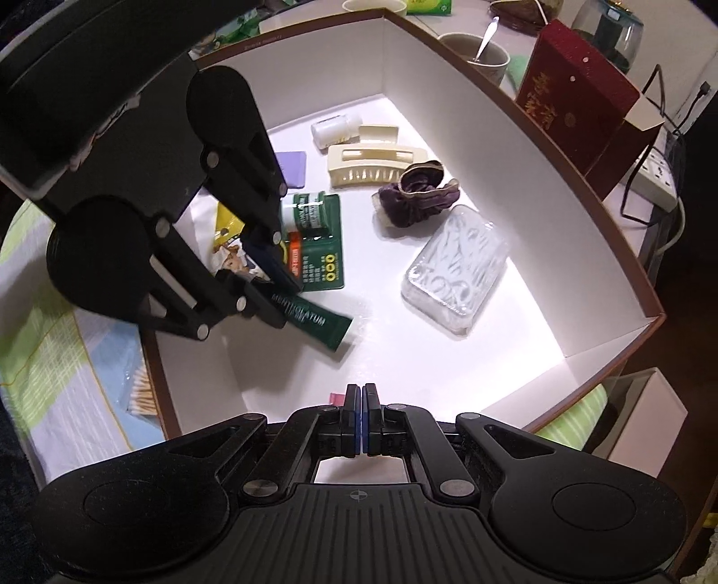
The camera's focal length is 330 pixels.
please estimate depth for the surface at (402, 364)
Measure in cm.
24.0 centimeters or so.
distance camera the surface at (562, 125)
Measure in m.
Close to 0.196 meters.
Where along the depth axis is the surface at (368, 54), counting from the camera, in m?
It's about 0.270 meters away.
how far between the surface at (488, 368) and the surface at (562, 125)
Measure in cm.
They're about 20.0 centimeters apart.
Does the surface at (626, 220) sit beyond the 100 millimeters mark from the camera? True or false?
True.
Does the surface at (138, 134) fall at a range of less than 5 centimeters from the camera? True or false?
False.
